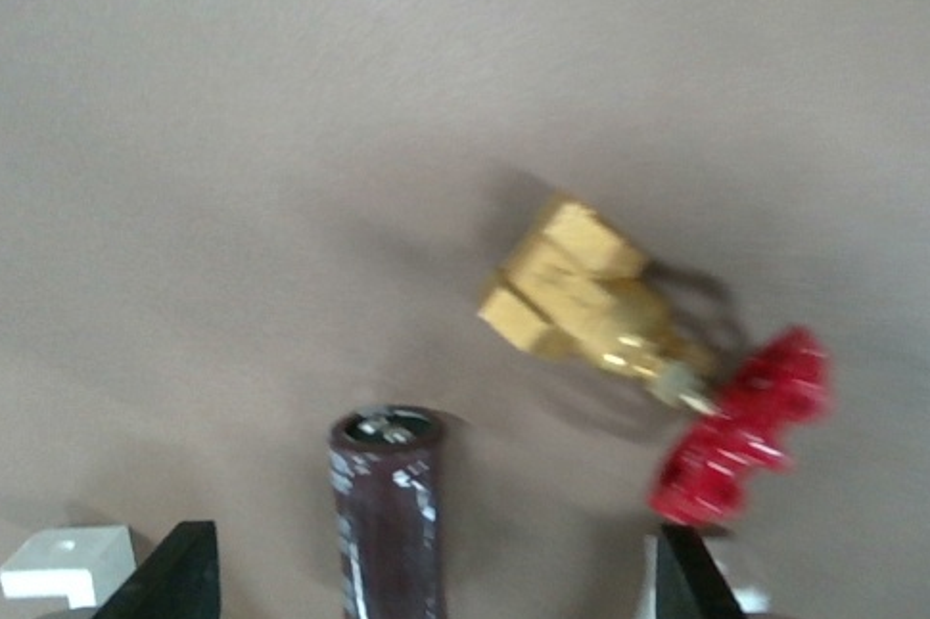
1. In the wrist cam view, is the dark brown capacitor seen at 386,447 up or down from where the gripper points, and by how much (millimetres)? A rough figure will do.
21 mm up in the wrist view.
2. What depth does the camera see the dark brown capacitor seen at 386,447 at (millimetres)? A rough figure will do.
181 mm or so.
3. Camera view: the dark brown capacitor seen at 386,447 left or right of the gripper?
Hmm, left.
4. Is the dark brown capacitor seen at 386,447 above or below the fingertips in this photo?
In the photo, the dark brown capacitor seen at 386,447 is above the fingertips.
